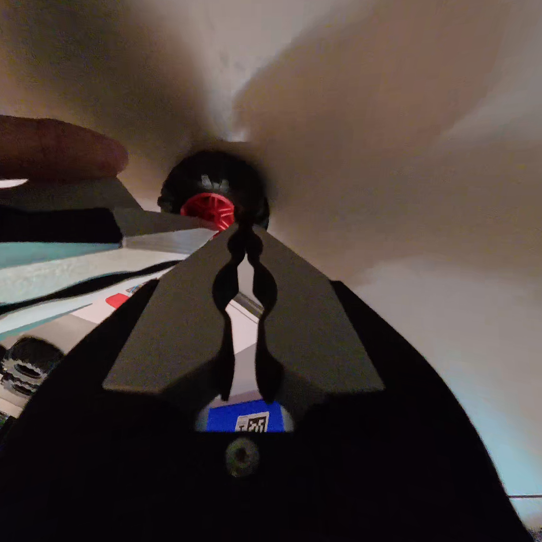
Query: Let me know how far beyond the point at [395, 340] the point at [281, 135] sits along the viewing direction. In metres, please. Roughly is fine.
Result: 0.06
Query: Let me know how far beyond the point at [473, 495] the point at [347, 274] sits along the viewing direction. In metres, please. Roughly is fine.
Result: 0.14
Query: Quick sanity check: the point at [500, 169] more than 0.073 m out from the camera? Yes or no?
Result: Yes.
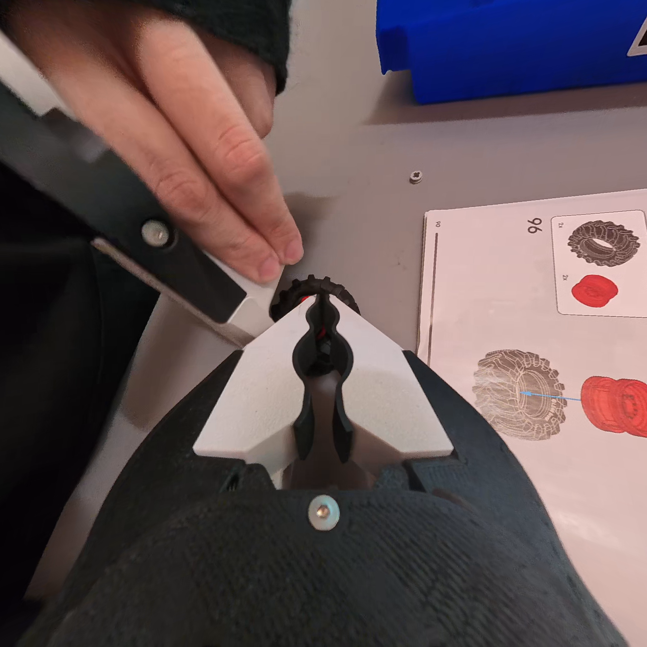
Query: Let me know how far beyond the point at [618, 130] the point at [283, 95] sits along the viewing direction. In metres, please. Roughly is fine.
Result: 0.12
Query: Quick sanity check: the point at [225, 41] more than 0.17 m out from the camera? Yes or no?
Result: No.
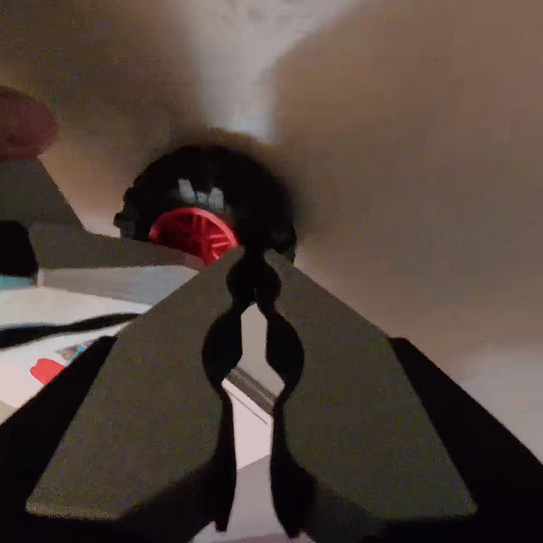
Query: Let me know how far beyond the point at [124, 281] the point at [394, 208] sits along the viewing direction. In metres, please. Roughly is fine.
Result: 0.03
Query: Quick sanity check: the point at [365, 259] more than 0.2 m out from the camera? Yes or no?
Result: No.
